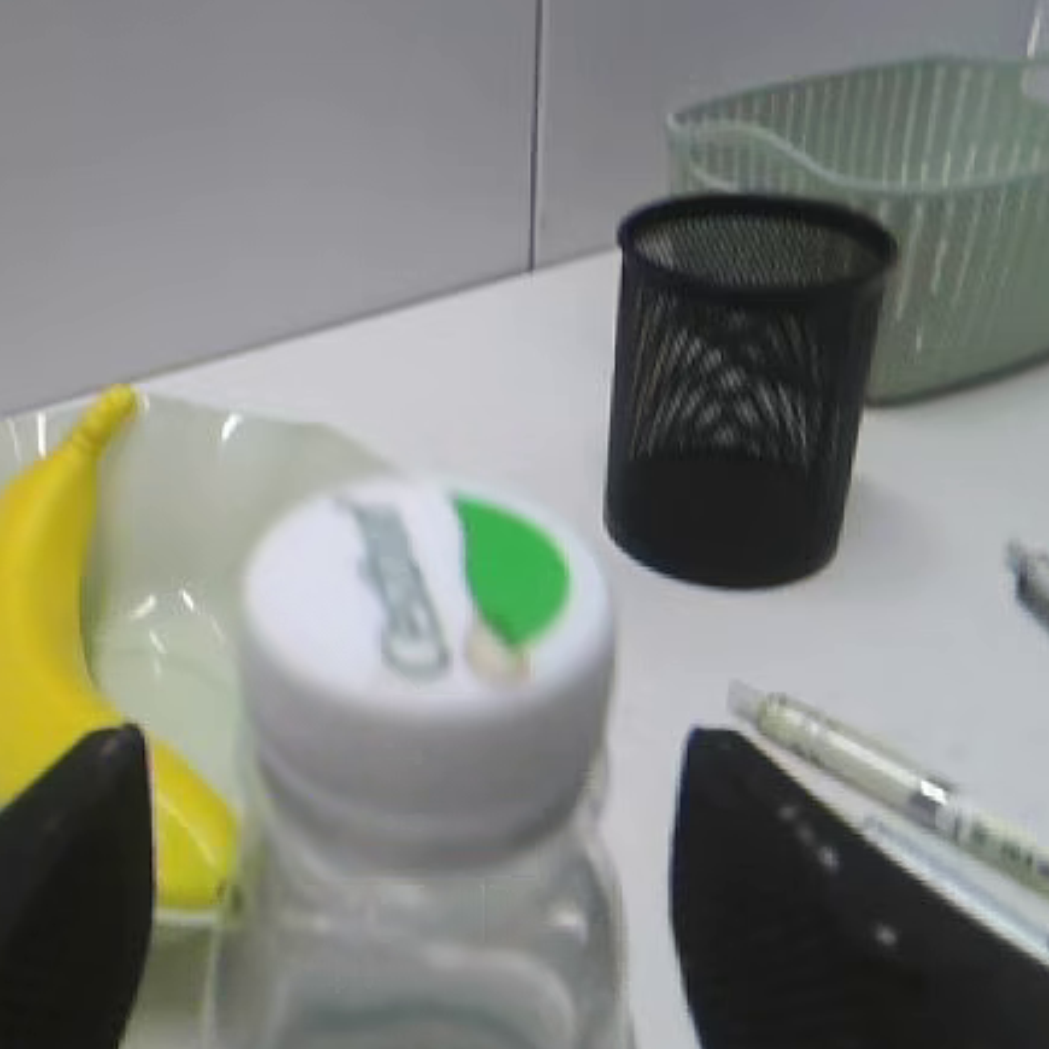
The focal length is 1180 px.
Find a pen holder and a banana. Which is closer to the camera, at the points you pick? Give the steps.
Pen holder: at (748, 314), depth ≈ 33.0 cm
Banana: at (20, 688), depth ≈ 27.8 cm
Depths: 27.8 < 33.0
Answer: banana
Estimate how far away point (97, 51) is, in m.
0.45
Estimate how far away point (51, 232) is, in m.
0.47
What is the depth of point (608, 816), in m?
0.29
